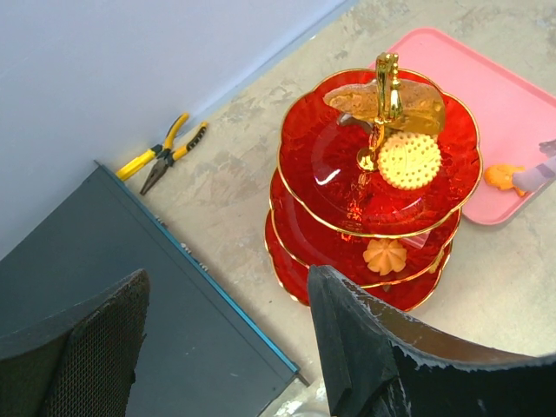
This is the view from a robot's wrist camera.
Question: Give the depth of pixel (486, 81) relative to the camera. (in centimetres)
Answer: about 58.6 centimetres

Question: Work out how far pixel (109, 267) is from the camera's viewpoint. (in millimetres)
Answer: about 525 millimetres

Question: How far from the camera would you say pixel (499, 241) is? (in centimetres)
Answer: about 49.9 centimetres

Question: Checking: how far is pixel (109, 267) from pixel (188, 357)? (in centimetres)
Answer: about 17.9 centimetres

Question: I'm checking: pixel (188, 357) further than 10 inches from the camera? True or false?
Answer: true

